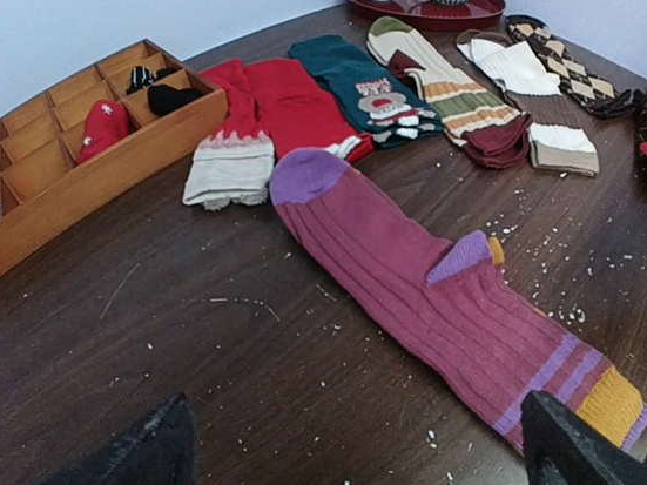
is it lined up with the sock at (436, 294) within 40 millimetres or not
Return JSON. -> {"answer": false}
Along the approach direction, how far is the sock at (436, 294) past the fingertips? [mm] Return JSON. -> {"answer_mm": 139}
